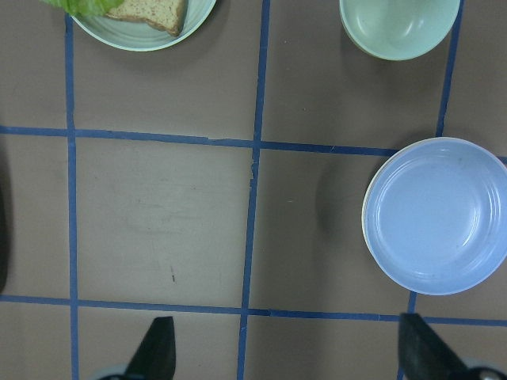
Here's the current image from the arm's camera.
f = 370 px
What is the full left/right, up/down, forward/back move of the jaws toward the cream-white plate at (122, 35)?

That's 17.8 centimetres left, 21.9 centimetres up and 31.6 centimetres forward.

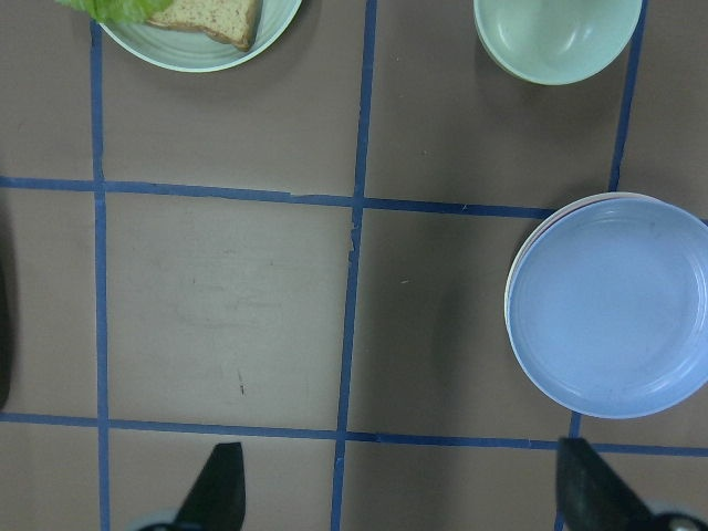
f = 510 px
What is the full left/right, up/down, forward/back move of the jaws toward the cream-white plate at (173, 50)?

That's 17.6 centimetres left, 21.8 centimetres up and 31.7 centimetres forward.

